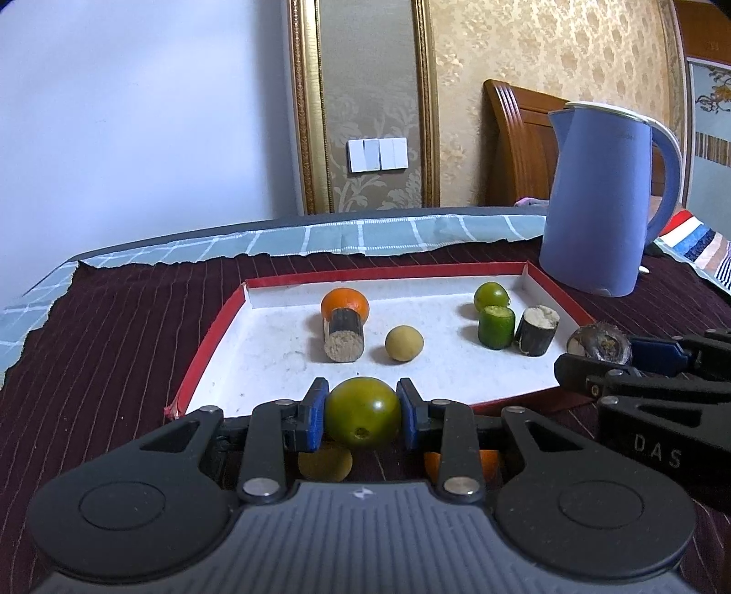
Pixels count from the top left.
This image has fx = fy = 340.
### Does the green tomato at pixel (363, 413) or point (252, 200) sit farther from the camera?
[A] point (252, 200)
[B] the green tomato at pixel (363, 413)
A

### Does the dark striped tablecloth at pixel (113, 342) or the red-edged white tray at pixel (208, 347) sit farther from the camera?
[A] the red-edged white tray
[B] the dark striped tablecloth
B

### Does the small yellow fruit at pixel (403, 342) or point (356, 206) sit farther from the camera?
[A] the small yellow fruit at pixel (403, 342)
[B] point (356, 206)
B

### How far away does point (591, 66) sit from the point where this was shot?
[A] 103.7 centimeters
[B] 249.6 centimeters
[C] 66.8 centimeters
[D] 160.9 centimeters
A

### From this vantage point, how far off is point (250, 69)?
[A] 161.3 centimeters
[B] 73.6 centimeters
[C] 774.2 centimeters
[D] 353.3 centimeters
B

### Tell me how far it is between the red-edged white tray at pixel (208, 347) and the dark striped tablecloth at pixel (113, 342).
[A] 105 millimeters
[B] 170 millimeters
B

